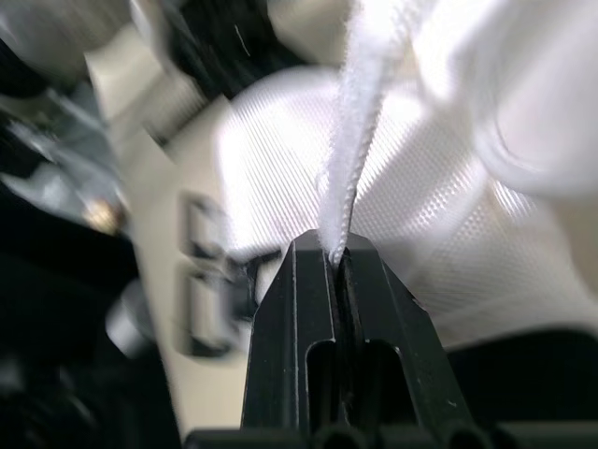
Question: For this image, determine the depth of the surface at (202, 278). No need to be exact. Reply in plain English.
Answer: Maybe 0.19 meters.

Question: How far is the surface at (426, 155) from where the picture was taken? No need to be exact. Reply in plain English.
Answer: The surface at (426, 155) sits about 0.11 meters away.

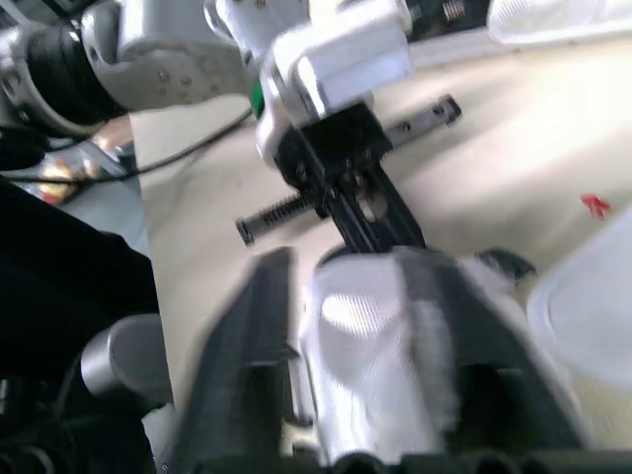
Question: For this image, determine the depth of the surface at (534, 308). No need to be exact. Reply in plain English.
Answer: Maybe 0.18 meters.

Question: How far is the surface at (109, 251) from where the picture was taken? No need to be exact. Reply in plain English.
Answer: The surface at (109, 251) sits about 0.79 meters away.

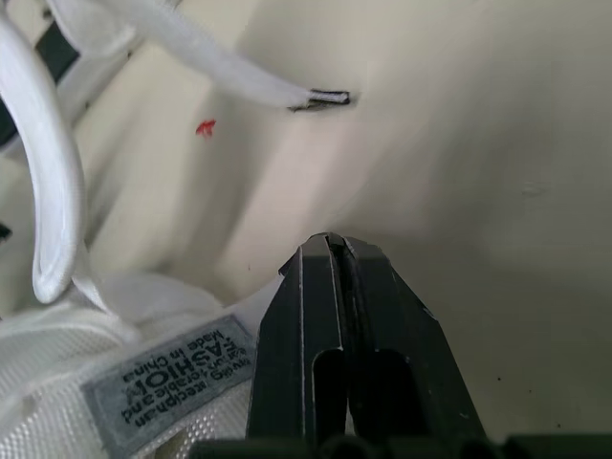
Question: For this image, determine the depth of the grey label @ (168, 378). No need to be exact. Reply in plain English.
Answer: Maybe 0.08 meters.

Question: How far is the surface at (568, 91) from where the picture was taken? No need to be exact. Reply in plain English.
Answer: The surface at (568, 91) sits about 0.09 meters away.

